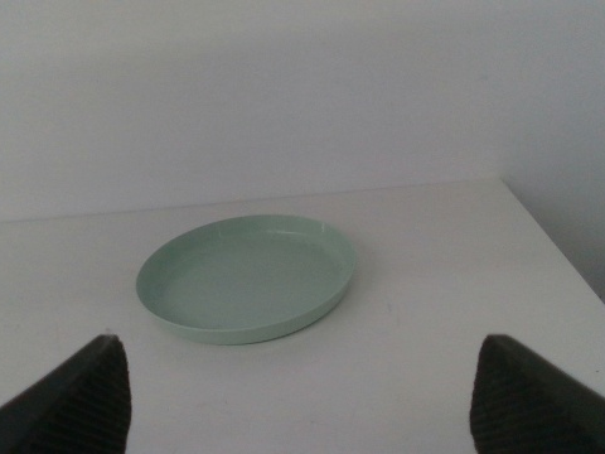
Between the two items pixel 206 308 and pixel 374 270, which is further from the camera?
pixel 374 270

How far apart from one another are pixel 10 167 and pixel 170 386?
0.378m

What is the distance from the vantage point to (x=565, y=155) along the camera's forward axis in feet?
2.062

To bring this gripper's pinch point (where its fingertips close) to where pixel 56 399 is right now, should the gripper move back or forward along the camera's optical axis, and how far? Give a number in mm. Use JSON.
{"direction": "back", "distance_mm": 33}

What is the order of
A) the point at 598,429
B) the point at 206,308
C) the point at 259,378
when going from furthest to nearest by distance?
the point at 206,308 → the point at 259,378 → the point at 598,429

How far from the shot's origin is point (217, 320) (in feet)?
1.414

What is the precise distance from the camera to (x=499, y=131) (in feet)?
2.018

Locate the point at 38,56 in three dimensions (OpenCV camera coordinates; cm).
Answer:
(-26.7, -17.3, 56.2)

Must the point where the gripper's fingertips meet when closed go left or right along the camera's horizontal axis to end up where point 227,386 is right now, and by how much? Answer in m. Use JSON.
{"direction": "left", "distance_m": 0.048}

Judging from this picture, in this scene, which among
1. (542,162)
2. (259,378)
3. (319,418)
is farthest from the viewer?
(542,162)

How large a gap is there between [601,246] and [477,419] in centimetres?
63.9

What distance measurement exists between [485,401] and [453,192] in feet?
1.709

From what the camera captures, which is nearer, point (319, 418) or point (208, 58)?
point (319, 418)

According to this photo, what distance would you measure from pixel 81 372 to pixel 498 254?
0.449 m

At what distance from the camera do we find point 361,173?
2.071ft

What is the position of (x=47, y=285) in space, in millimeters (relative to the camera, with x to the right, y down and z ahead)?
(-233, 54, 508)

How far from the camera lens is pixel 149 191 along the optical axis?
632 millimetres

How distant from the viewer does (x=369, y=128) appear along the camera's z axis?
1.996ft

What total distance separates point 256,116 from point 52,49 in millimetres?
215

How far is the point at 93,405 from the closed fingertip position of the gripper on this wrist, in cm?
4.2

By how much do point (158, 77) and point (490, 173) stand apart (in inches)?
14.51

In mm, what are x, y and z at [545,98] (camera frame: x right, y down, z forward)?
(245, -130, 600)

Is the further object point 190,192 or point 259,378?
point 190,192

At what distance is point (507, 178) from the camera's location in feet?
2.099

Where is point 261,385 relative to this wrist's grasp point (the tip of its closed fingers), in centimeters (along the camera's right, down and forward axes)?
(-2.6, 7.0, 25.1)

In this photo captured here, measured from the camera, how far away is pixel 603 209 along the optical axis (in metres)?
0.659

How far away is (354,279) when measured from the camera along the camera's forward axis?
0.476 meters
